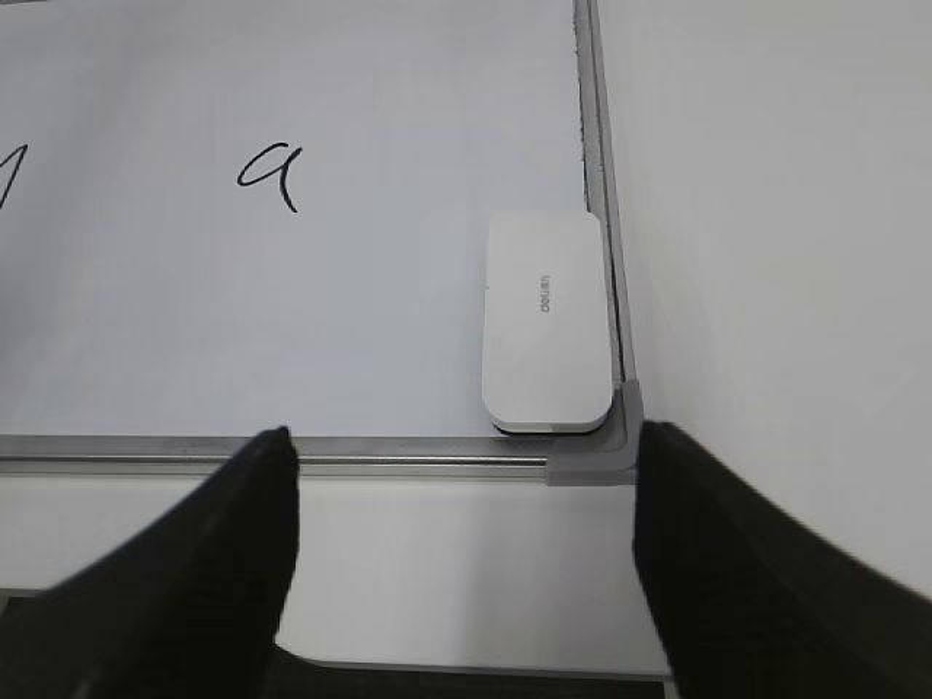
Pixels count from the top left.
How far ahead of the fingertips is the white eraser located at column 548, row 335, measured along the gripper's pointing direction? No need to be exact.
21 cm
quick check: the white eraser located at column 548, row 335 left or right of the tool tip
right
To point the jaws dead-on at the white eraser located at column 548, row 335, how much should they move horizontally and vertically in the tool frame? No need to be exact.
4 cm right and 7 cm down
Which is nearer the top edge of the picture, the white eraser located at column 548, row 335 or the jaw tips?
the white eraser located at column 548, row 335
